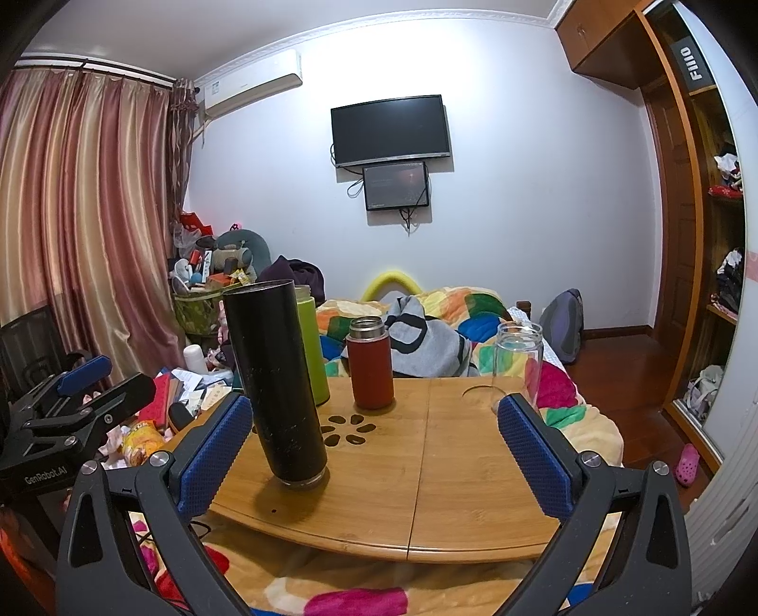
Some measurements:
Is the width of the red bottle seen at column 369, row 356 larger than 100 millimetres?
no
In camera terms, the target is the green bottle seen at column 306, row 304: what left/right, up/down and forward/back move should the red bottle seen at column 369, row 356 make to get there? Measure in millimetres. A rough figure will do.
left: 92 millimetres, up: 72 millimetres and forward: 19 millimetres
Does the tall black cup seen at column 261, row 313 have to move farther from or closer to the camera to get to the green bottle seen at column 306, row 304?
farther
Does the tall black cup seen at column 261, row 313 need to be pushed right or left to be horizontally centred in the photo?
right
